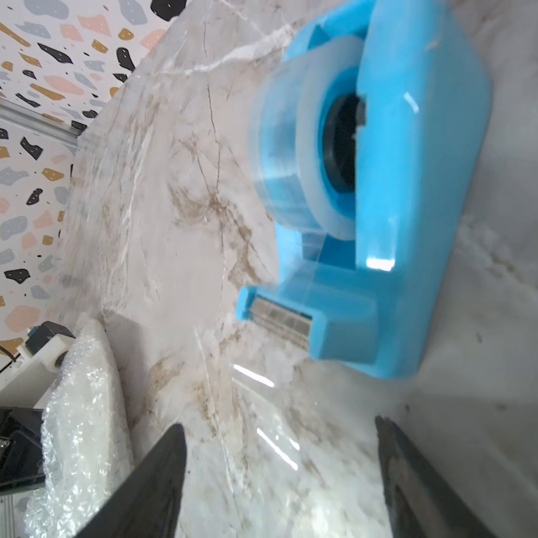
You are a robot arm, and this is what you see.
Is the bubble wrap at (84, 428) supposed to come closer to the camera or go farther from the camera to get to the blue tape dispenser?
closer
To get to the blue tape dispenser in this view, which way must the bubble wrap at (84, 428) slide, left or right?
right
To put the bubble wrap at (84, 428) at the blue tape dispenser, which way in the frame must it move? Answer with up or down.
up
